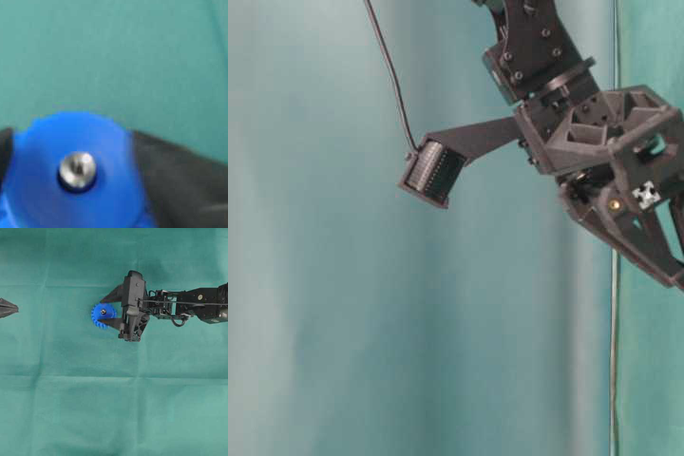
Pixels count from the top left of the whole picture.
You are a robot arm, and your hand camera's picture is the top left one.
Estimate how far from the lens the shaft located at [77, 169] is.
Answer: Estimated at 16.5 centimeters.
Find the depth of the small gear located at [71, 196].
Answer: About 16.5 centimeters.
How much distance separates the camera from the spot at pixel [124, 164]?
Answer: 17.1 centimeters or so.
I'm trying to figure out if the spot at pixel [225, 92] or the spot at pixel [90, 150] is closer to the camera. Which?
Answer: I'd say the spot at pixel [90, 150].
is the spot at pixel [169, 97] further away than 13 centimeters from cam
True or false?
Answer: True.
